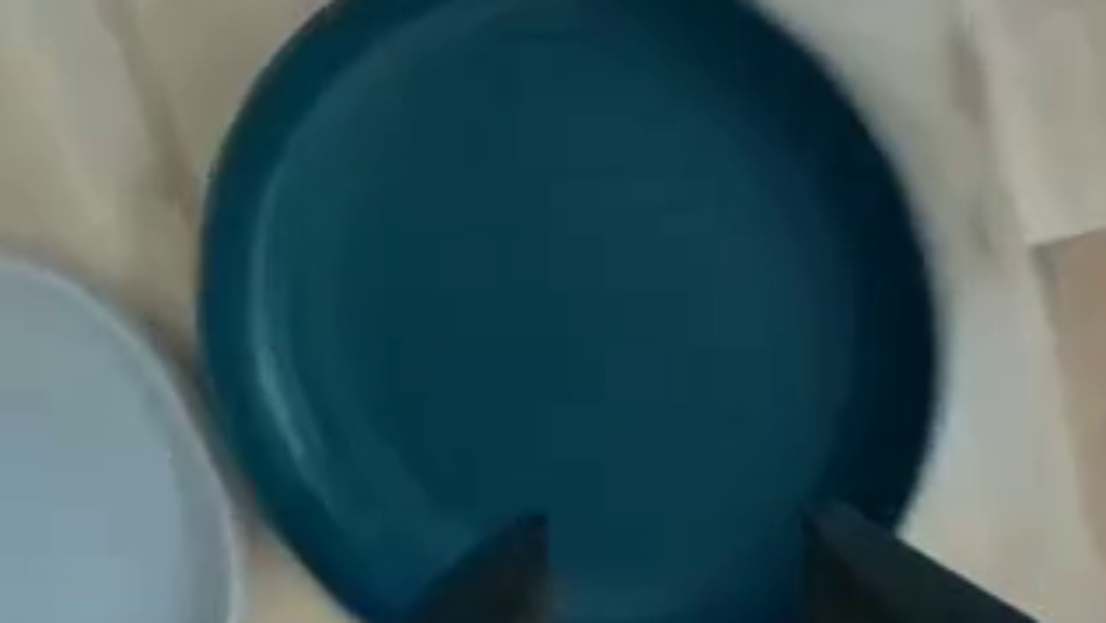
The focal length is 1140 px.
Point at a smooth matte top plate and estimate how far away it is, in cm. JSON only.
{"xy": [568, 295], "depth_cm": 30.6}
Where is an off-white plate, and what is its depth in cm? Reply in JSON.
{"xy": [8, 502], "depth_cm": 39.6}
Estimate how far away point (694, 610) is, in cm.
30.5
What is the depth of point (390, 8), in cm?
28.3
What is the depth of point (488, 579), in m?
0.09
